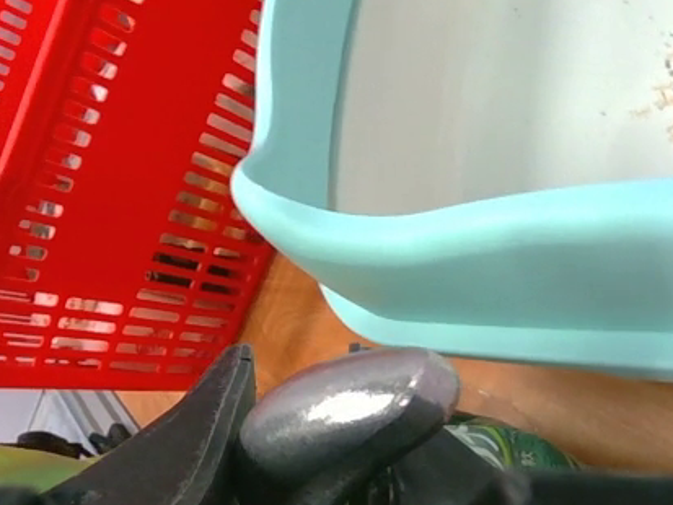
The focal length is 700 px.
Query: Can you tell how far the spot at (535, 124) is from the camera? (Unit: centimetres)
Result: About 42.8 centimetres
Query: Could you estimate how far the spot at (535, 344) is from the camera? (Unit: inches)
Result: About 10.9 inches
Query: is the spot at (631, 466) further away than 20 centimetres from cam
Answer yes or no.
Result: Yes
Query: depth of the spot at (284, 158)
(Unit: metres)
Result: About 0.342 metres
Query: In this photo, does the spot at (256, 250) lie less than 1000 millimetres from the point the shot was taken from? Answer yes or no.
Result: Yes
